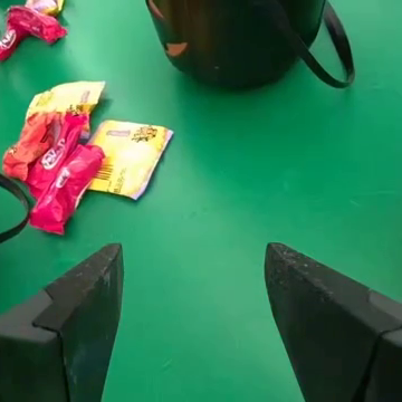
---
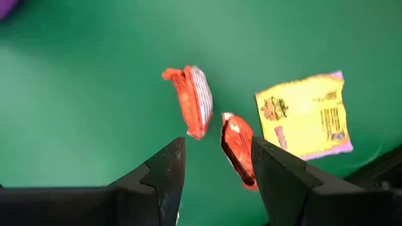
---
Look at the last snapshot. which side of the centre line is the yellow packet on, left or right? Right.
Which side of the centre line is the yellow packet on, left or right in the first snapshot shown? Left.
